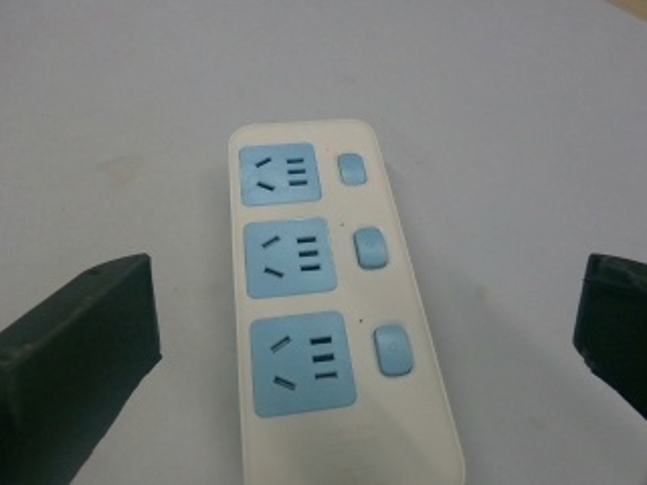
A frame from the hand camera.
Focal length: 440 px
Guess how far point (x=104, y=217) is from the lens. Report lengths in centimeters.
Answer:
21.2 centimeters, roughly.
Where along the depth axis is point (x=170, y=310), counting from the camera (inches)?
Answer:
It's 7.5 inches away.
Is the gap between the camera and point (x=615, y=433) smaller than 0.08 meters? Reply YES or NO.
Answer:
NO
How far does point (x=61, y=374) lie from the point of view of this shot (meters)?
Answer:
Somewhere near 0.065 meters.
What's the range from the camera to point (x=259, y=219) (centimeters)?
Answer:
18.1 centimeters, roughly.
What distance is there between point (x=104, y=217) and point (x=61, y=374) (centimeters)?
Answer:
I'd say 16.5 centimeters.
